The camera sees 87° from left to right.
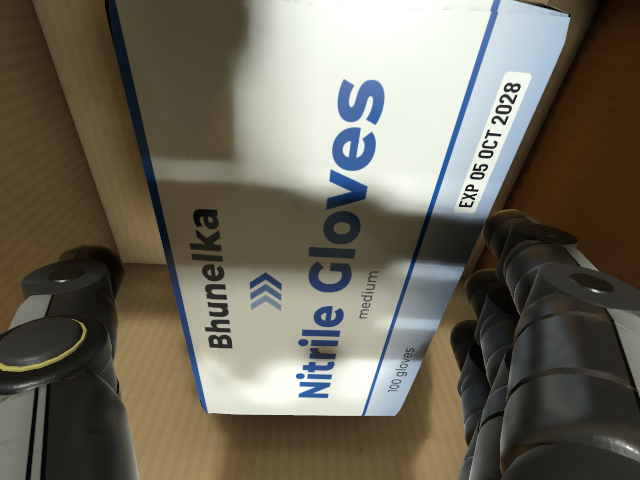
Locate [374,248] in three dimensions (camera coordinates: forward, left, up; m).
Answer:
(0.129, -0.021, -0.003)

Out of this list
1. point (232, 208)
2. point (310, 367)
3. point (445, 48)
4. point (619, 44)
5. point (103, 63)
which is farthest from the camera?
point (103, 63)

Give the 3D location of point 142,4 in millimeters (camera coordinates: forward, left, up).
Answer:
(82, 44, 58)

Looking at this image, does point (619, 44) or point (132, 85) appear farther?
point (619, 44)

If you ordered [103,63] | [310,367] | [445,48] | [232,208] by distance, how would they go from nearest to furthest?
1. [445,48]
2. [232,208]
3. [310,367]
4. [103,63]

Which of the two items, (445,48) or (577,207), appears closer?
(445,48)

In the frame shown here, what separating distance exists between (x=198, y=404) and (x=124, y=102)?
0.228 m

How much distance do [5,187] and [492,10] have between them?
26.1cm

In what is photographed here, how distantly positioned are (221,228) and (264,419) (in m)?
0.168

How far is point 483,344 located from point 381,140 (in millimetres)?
84

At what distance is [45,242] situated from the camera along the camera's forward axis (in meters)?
0.235

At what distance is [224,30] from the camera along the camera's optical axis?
0.086m

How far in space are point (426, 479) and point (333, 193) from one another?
201 millimetres

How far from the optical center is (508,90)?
0.316ft

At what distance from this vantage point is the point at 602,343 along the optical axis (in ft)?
0.200

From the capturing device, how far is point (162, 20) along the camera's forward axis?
8.4cm

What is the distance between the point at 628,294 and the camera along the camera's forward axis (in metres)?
0.082

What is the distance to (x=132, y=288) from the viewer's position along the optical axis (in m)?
0.316

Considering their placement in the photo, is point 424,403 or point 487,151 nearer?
point 487,151

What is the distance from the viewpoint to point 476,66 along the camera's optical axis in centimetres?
9.2

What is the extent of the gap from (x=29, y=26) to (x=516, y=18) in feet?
0.913

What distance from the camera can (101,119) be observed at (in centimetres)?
25.9

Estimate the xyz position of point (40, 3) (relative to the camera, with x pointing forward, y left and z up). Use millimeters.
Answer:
(215, 180, 152)
